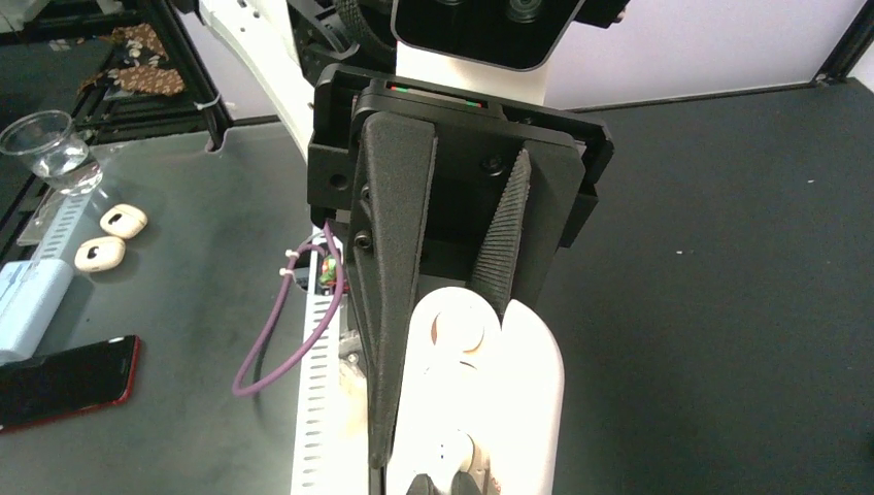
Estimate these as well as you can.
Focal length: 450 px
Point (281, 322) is zero centimetres above the table.
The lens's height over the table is forty-three centimetres.
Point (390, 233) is thirty-four centimetres above the table.
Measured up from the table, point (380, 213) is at thirty-four centimetres.
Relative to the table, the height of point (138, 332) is zero centimetres.
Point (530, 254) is thirty-three centimetres above the table.
